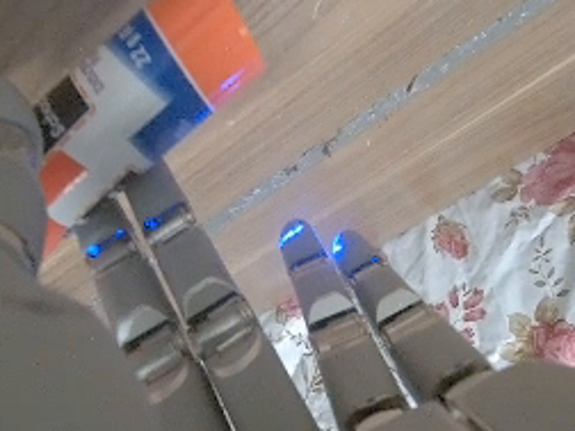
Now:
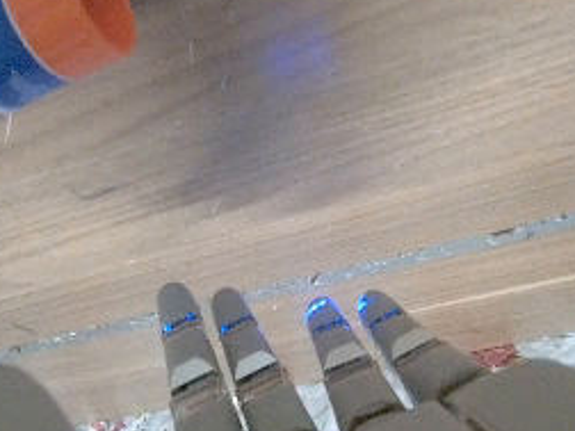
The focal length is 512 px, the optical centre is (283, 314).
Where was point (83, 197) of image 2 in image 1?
hidden
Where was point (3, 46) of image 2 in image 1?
moved
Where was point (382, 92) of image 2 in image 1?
out of view
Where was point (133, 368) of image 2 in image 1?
[231, 271]
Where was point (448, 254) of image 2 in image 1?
[548, 0]
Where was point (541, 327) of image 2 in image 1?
out of view
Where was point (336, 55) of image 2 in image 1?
out of view
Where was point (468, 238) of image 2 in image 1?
out of view
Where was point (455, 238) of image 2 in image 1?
out of view
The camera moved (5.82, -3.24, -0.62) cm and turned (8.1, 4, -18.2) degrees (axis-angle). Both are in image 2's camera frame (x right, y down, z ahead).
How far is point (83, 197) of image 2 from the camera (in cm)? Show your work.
In image 1: hidden, so can't triangulate
Depth: about 21.4 cm
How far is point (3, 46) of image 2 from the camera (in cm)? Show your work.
In image 1: it moved, so can't triangulate
Depth: about 11.6 cm
